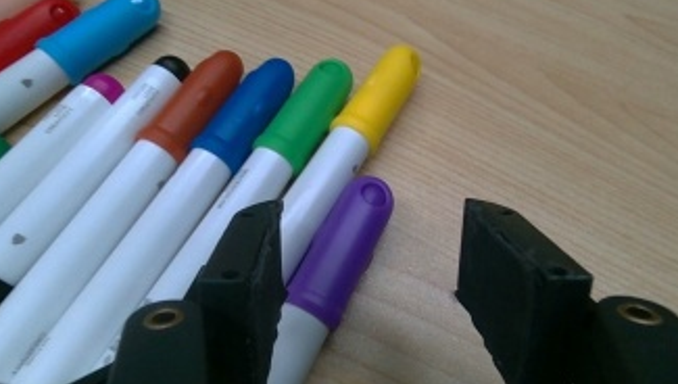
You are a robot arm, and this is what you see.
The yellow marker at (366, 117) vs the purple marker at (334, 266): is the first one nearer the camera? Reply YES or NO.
NO
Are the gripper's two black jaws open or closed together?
The jaws are open, with a gap between them.
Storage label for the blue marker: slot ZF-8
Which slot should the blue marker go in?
Slot ZF-8
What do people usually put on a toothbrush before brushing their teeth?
Toothpaste
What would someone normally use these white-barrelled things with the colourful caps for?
They are markers, normally used for drawing, colouring or writing.
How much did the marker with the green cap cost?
I can't tell its price from the photo.
